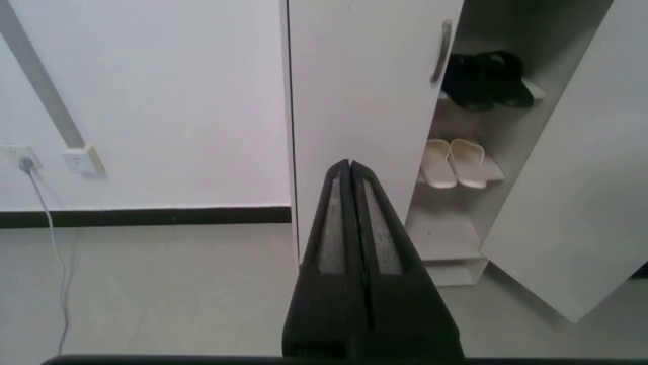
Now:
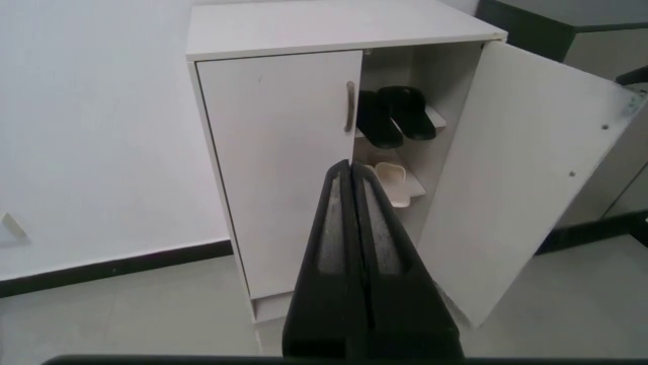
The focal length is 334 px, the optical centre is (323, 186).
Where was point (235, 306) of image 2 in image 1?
[282, 273]
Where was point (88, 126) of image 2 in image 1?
[172, 66]
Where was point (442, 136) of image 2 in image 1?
[539, 110]
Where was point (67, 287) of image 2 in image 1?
[131, 228]
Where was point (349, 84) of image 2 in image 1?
[446, 24]
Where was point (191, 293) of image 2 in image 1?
[241, 253]
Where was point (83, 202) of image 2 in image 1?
[157, 144]
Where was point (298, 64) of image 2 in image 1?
out of view
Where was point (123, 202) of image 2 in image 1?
[191, 150]
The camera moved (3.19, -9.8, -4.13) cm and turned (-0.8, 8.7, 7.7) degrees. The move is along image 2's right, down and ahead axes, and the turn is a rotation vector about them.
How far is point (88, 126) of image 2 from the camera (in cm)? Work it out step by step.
Match in image 1: (172, 66)
Lens distortion: small
Without the rotation = (172, 66) rotated by (0.8, -8.7, -7.7) degrees = (88, 77)
Disparity in y = 77 - 126 = -49 px
Pixels from centre = 77 - 186 = -109 px
Depth = (focal length · move down - pixels from centre · move ahead) / disparity = (334 · (-9.8) - (-109) · (-4.13)) / (-49) = (-3273.2 - 450.17) / (-49) = -3723.37 / (-49) = 76.0 cm
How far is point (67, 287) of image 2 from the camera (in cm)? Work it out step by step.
Match in image 1: (131, 228)
Lens distortion: small
Without the rotation = (131, 228) rotated by (0.8, -8.7, -7.7) degrees = (65, 259)
Disparity in y = 259 - 287 = -28 px
Pixels from centre = 259 - 186 = 73 px
Depth = (focal length · move down - pixels from centre · move ahead) / disparity = (334 · (-9.8) - 73 · (-4.13)) / (-28) = (-3273.2 - (-301.49)) / (-28) = -2971.71 / (-28) = 106.1 cm
